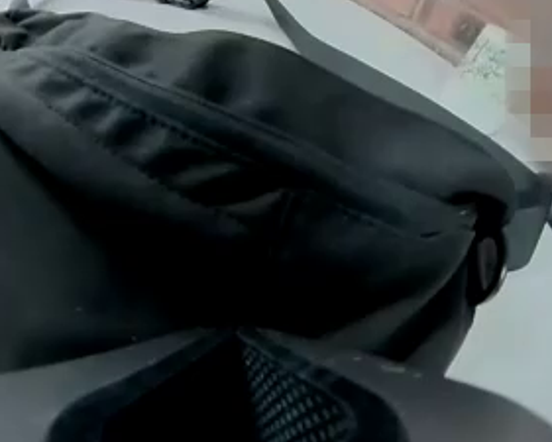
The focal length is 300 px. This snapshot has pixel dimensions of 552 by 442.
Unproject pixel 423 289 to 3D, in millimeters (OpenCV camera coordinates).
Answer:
(60, 28, 116)

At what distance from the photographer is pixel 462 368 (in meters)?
0.132

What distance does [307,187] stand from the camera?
0.347 feet

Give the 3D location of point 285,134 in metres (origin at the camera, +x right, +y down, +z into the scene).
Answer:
(0.004, -0.031, 0.105)

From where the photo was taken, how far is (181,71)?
10.6 centimetres

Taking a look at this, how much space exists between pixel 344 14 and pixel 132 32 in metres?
0.388

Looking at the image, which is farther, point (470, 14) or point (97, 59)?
point (470, 14)

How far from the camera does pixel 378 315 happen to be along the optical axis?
0.380 ft

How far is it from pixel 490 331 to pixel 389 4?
476 mm

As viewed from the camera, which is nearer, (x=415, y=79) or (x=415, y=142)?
(x=415, y=142)

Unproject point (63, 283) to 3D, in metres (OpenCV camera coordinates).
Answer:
(-0.070, 0.023, 0.085)

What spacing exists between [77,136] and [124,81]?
3.0 cm

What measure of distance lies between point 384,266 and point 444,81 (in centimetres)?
31.3

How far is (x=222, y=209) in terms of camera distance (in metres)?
0.104

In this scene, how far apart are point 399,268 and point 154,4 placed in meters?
0.400

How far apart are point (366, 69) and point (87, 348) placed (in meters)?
0.299

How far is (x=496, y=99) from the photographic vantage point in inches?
8.92

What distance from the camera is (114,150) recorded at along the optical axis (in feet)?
0.328

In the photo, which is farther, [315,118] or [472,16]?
[472,16]

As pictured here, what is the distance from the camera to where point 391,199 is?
10.7 cm

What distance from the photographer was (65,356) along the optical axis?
96 mm
